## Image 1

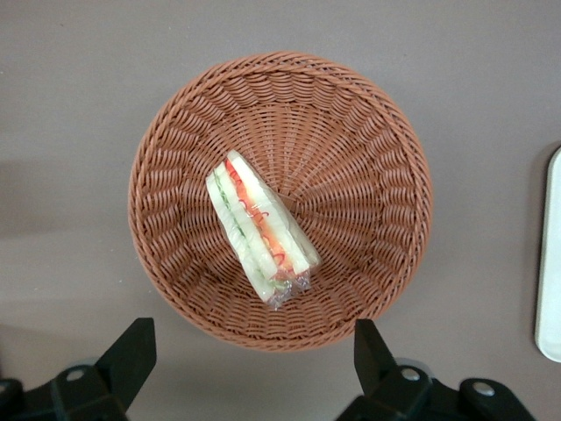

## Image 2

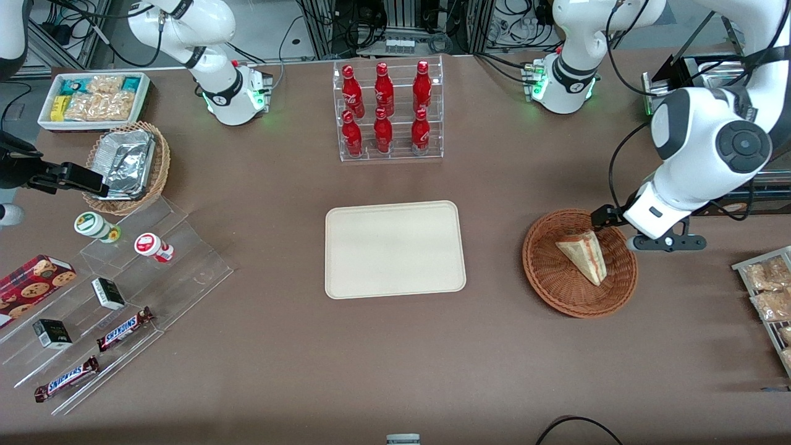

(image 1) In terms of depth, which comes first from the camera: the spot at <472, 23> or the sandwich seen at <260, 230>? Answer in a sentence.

Measured from the camera, the closer of the spot at <472, 23> and the sandwich seen at <260, 230> is the sandwich seen at <260, 230>.

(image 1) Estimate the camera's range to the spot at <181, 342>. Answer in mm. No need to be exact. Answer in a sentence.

The distance between the camera and the spot at <181, 342> comes out to 414 mm.

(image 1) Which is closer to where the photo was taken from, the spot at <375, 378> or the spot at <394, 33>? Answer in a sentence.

Looking at the spot at <375, 378> and the spot at <394, 33>, what sits nearer the lens is the spot at <375, 378>.

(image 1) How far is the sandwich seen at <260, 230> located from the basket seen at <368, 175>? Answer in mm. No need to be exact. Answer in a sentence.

A string stretched from the sandwich seen at <260, 230> to the basket seen at <368, 175> would measure 144 mm.

